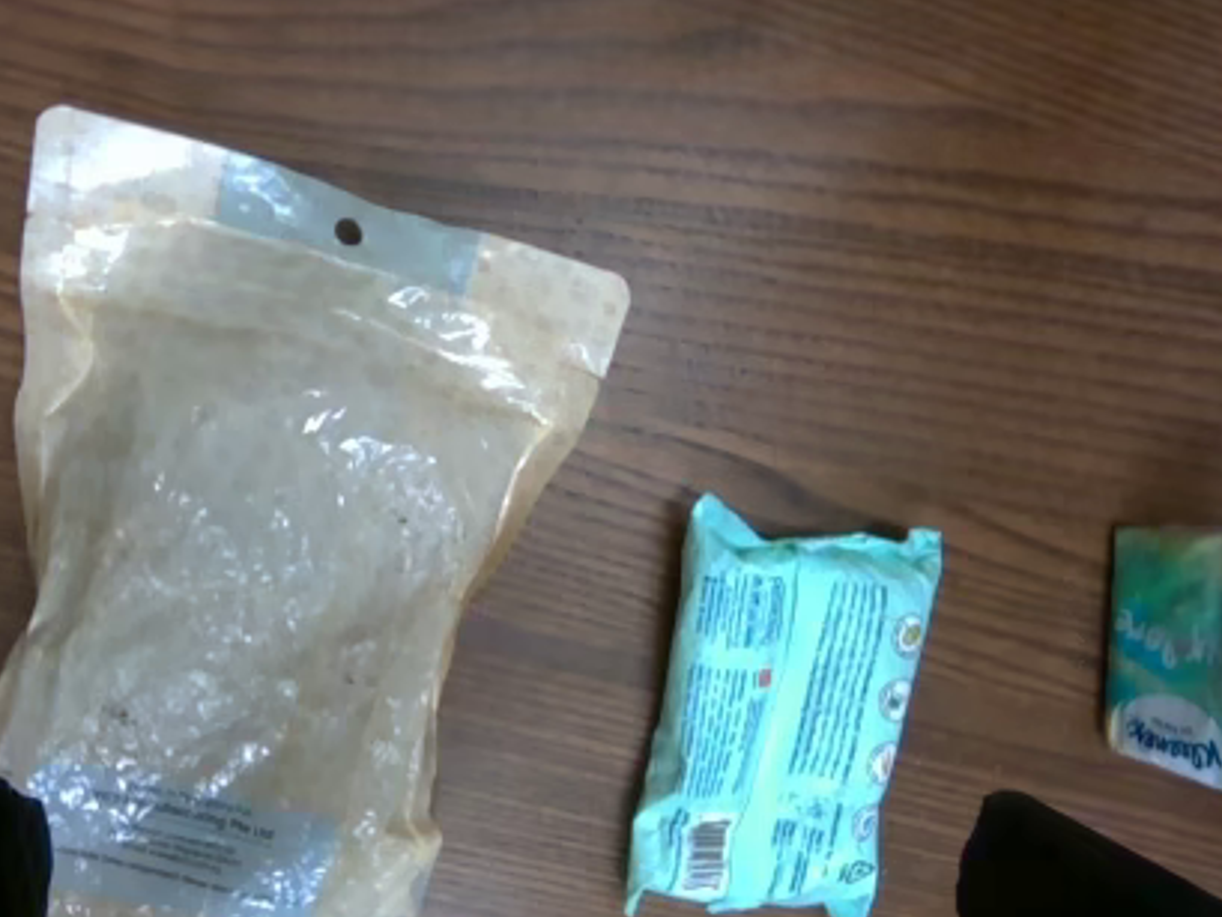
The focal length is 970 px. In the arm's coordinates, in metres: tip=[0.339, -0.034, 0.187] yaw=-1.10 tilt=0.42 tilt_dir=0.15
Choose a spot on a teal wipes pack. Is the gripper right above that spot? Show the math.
Teal wipes pack: pixel (805, 607)
Where the gripper would land: (400, 586)
Error right in the image: about 0.114 m
Error up in the image: about -0.008 m
Image right, in the arm's axes = (cos(yaw), sin(yaw)) = (cos(-1.10), sin(-1.10)) = (0.454, -0.891)
Image up, in the arm's axes = (-sin(yaw), cos(yaw)) = (0.891, 0.454)
Move = error right * image right + error up * image up = 0.114 * (0.454, -0.891) + (-0.008) * (0.891, 0.454) = (0.045, -0.105) m
New position = tip + move = (0.339, -0.034) + (0.045, -0.105) = (0.384, -0.139) m
Distance to move = sqrt(0.045^2 + (-0.105)^2) = 0.114 m
Lined up (within 0.02 m)? 0.114 >= 0.02, so no
